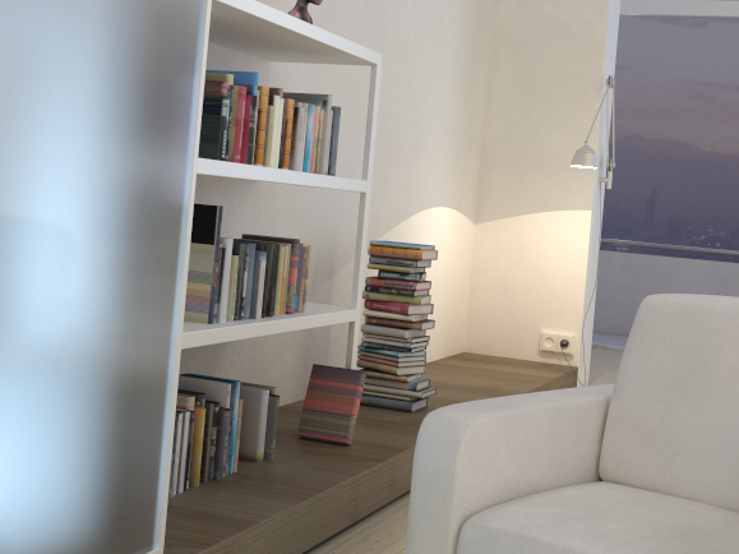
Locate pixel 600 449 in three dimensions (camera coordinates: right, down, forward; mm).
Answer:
(582, 434, 2864)

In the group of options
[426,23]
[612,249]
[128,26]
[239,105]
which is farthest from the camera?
[612,249]

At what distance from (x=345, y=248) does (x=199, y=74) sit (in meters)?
2.60

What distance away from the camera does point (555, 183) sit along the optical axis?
6.69 meters

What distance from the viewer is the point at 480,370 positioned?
6.17m

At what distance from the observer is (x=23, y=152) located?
79.9 inches

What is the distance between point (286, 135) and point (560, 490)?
151 cm

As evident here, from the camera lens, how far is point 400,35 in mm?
5438

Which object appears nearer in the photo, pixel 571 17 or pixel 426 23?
pixel 426 23

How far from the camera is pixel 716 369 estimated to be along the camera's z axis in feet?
8.80

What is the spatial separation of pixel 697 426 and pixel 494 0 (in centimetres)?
461

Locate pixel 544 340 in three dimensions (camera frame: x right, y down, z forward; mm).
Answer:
(1038, 373, 6715)

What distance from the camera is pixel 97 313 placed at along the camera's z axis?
2288mm

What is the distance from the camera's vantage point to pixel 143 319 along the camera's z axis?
2442 mm

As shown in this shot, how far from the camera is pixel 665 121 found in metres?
13.9

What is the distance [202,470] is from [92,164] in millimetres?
1389

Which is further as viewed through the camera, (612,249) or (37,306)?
(612,249)

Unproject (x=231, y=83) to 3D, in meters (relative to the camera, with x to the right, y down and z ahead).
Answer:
(-0.40, -0.56, 3.27)

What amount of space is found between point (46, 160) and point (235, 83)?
1.36 metres

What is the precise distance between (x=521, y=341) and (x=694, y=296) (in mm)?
3990

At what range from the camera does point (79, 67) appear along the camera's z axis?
7.03 ft

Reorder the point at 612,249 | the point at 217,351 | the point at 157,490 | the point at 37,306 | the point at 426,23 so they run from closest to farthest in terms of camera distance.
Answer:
the point at 37,306 → the point at 157,490 → the point at 217,351 → the point at 426,23 → the point at 612,249

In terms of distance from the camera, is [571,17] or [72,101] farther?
[571,17]
